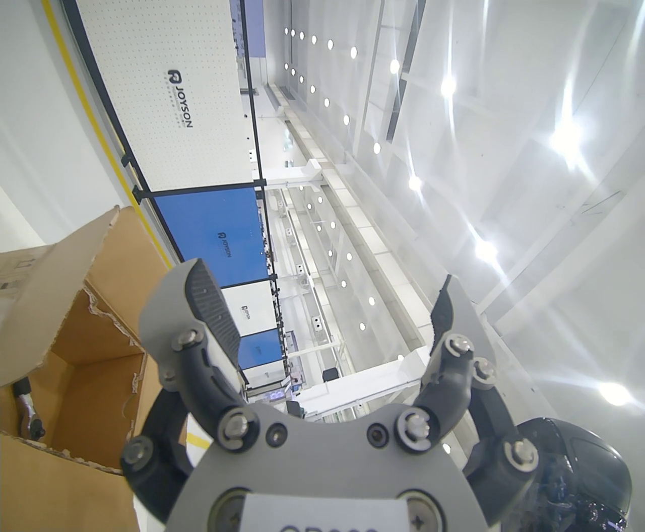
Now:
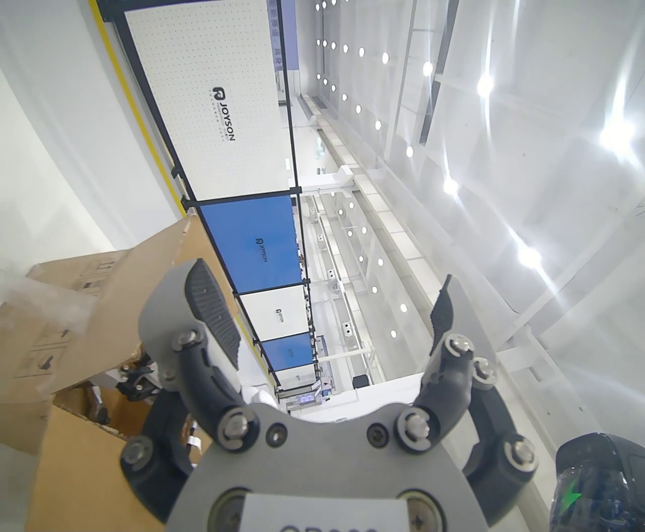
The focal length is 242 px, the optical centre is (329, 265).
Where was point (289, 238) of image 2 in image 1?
[255, 232]
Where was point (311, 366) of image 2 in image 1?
[280, 362]
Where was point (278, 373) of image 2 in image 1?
[246, 371]
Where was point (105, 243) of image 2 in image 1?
[33, 237]
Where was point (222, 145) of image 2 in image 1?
[178, 132]
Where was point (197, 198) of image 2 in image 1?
[151, 189]
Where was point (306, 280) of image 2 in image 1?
[273, 275]
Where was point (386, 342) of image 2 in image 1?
[355, 335]
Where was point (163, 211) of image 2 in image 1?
[112, 203]
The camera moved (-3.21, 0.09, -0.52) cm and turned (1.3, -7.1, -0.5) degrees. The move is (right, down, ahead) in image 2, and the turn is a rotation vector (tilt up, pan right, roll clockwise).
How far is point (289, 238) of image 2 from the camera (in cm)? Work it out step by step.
In image 1: (255, 232)
Lens distortion: small
Corrected for the turn = (255, 232) rotated by (-1.3, 7.1, 0.5) degrees = (287, 238)
Disparity in x = 287 - 289 = -2 px, too small to triangulate
Depth by eye: about 291.9 cm
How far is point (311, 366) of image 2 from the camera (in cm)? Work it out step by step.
In image 1: (280, 362)
Lens distortion: small
Corrected for the turn = (280, 362) rotated by (-1.3, 7.1, 0.5) degrees = (309, 366)
Disparity in x = 309 - 311 = -2 px, too small to triangulate
Depth by eye: about 529.5 cm
